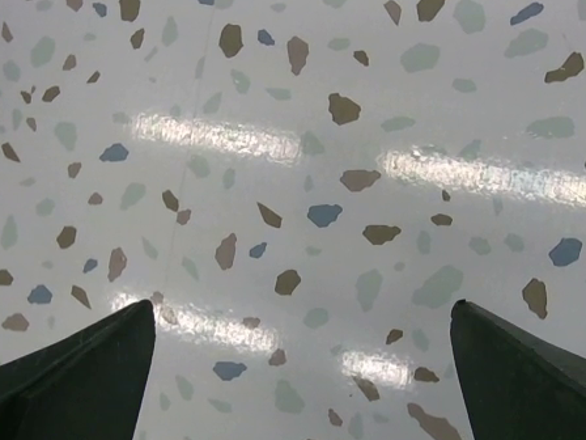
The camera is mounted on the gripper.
1. is pixel [372, 104] nearer to camera compared to pixel [71, 185]
Yes or no?
yes
2. Tell me the distance from the viewpoint to pixel [564, 143]. (Unit: m)
0.245 m
3. What is the depth value of pixel [224, 259] (m)?
0.292 m
4. What is the depth separation between pixel [344, 185] and pixel [68, 17], the farther of the two (m)?
0.054 m
5. how far away is pixel [238, 131] from the camera in this shot
(Unit: m)
0.293 m
6. Find the distance between pixel [71, 185] and pixel [564, 143]. (Unit: m)
0.279 m
